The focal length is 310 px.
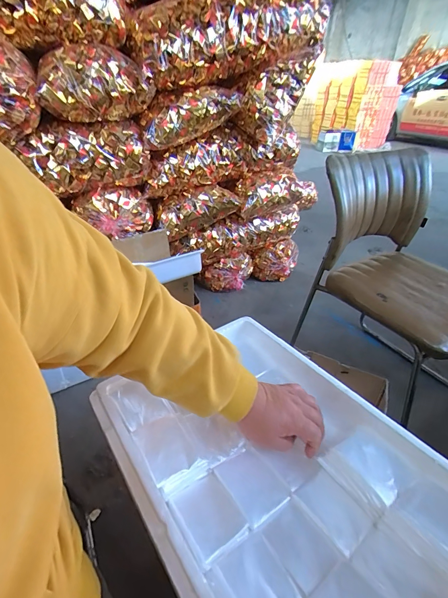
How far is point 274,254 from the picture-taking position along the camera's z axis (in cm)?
158.1

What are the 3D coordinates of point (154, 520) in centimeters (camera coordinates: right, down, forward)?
(-7.3, 23.2, 32.4)

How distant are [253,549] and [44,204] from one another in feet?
1.32

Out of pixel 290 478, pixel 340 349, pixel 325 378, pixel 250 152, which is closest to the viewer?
pixel 290 478

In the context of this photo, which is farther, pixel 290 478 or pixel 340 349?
pixel 340 349

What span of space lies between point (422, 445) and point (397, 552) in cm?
12.2

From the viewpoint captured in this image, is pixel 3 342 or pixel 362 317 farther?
pixel 362 317

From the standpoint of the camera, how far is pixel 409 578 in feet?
1.09

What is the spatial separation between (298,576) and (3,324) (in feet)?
1.27

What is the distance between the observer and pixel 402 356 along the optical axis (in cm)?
130.5

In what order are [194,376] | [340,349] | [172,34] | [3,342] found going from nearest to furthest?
[3,342], [194,376], [172,34], [340,349]

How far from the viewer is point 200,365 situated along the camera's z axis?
0.35 m

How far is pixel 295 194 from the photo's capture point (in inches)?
55.86

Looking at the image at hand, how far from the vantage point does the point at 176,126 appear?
1054mm

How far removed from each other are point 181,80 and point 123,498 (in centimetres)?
127.7

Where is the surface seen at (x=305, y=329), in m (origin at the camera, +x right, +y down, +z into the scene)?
(0.401, 0.151, 1.512)

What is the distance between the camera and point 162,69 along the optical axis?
95.5 centimetres

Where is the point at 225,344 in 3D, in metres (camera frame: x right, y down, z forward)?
(0.002, 0.056, 0.381)

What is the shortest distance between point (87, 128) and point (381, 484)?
117.4 cm

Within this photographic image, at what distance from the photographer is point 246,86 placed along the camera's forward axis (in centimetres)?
115.2

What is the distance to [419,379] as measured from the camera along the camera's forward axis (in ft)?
4.07

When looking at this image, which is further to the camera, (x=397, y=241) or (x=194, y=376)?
(x=397, y=241)

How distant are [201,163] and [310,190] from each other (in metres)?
1.47
